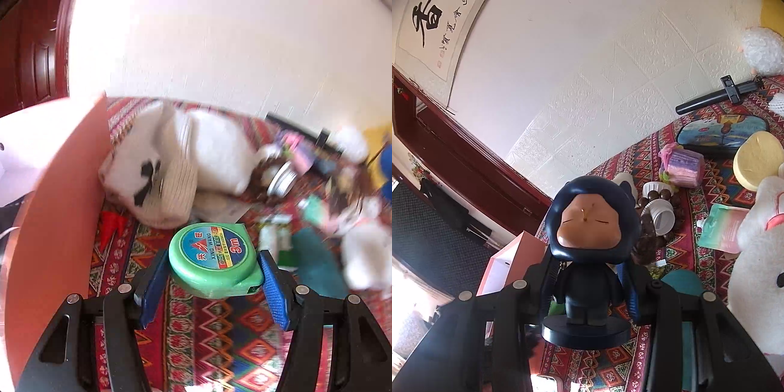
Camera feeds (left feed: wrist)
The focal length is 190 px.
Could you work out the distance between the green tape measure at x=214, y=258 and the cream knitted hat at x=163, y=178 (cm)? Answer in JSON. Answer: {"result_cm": 16.3}
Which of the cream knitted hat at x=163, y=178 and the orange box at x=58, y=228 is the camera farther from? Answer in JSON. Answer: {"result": "cream knitted hat"}
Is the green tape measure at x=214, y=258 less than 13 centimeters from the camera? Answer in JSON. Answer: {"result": true}
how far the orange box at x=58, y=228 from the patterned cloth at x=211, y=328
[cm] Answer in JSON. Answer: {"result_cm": 18.5}
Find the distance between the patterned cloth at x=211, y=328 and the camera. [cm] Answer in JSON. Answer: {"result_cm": 16.7}
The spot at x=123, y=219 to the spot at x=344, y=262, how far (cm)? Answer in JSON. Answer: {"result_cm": 35.1}
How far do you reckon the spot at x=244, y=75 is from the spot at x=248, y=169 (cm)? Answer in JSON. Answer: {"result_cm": 48.6}
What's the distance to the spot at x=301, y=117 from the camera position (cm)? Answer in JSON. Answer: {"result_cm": 62.7}
